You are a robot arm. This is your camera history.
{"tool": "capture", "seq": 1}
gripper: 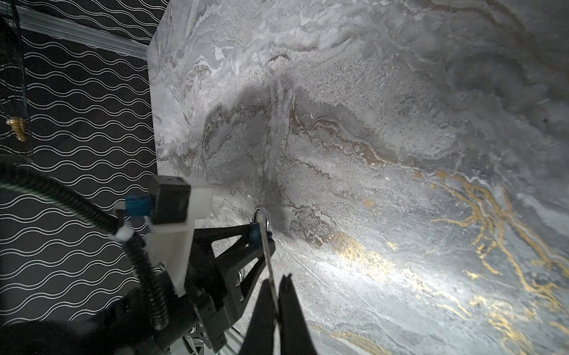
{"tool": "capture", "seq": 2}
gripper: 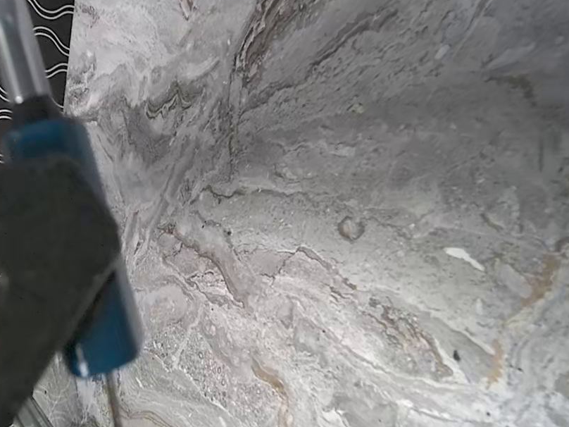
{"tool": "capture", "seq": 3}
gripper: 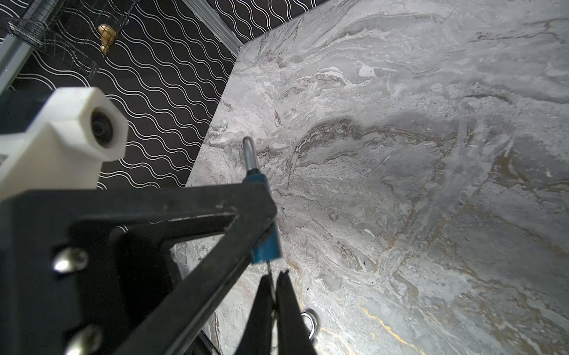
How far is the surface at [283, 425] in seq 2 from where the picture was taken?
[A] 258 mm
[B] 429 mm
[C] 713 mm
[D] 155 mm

A

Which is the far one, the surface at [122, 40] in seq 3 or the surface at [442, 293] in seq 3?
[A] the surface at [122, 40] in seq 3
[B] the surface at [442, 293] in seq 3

A

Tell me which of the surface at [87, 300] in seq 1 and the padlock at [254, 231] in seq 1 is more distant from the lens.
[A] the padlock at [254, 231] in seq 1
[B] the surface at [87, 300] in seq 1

B

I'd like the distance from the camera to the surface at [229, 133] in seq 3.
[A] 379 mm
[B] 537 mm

B

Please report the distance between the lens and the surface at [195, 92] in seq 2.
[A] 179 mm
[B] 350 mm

B

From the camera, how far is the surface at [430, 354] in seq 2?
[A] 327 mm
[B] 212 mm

B

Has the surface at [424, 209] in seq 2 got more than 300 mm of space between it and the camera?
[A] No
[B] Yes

A

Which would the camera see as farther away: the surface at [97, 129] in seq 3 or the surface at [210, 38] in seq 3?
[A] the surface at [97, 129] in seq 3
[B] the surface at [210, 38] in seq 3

B

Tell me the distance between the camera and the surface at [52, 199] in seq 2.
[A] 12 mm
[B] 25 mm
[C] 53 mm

C

